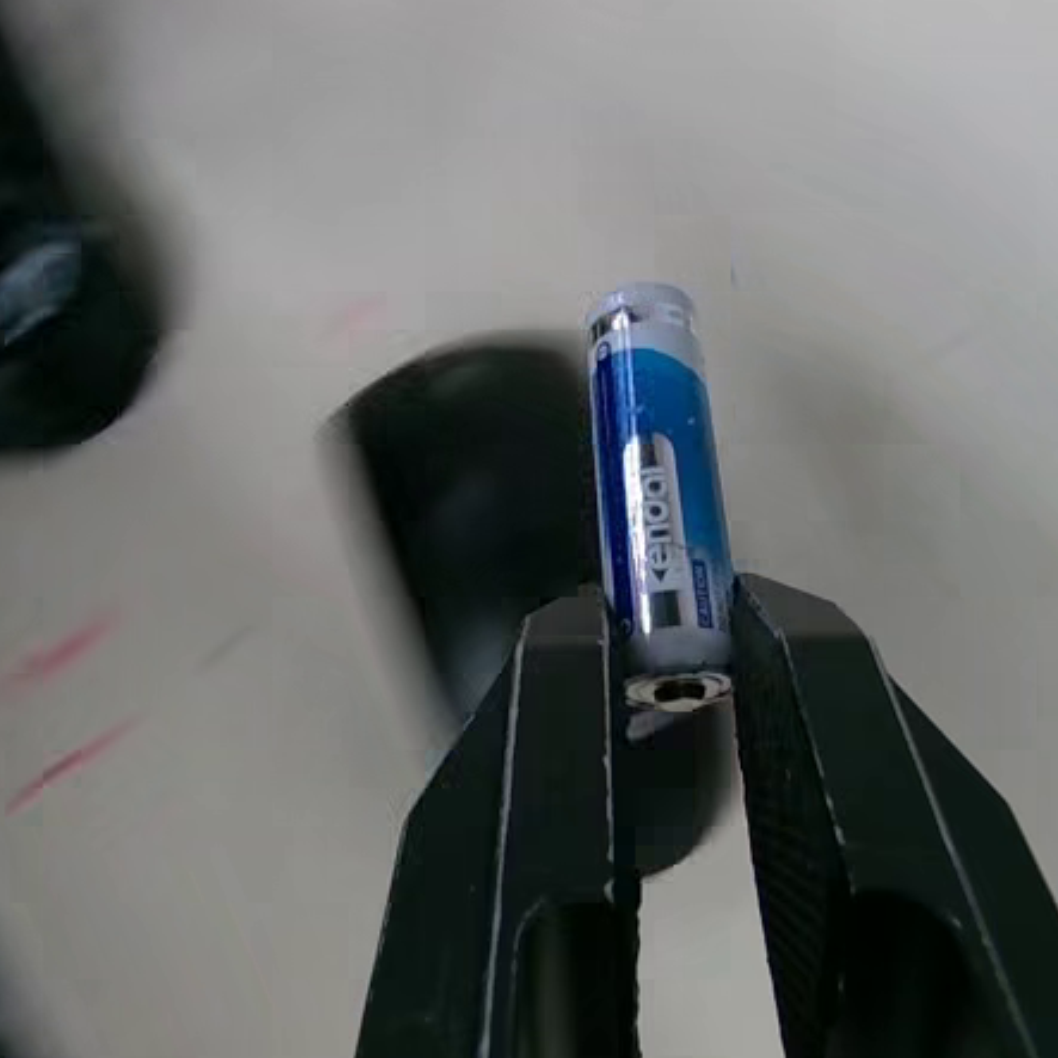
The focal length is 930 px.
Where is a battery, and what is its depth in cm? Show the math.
Pixel: (665, 557)
Edge pixels: (599, 505), (720, 490)
Size in pixels = sqrt((720 - 599)^2 + (505 - 490)^2) = 122 px
Physical size ≈ 1.4 cm
Distance = focal length * physical size / size in pixels = 930 * 1.4 / 122 = 10.7 cm
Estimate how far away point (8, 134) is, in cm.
19.7
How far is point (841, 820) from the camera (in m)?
0.061
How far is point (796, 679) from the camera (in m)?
0.072
